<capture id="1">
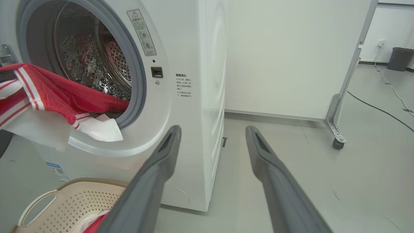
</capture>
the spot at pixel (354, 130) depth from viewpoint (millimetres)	953
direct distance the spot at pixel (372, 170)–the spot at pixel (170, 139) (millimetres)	987
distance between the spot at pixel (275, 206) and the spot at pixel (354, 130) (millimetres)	1231
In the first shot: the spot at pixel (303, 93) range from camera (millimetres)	870
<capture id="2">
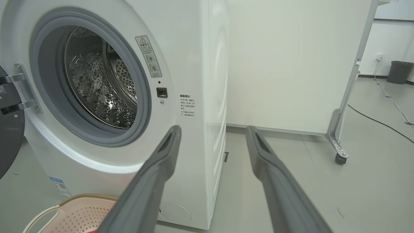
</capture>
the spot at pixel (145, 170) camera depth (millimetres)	69
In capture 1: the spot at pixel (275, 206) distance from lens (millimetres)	65
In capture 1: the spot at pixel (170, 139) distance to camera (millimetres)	90
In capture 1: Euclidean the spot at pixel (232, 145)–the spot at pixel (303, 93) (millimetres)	470
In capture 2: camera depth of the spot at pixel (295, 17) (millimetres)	699
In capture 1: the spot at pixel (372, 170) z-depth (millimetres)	692
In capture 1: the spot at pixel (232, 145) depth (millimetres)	842
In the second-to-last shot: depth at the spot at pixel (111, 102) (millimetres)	408
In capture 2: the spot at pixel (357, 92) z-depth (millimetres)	1796
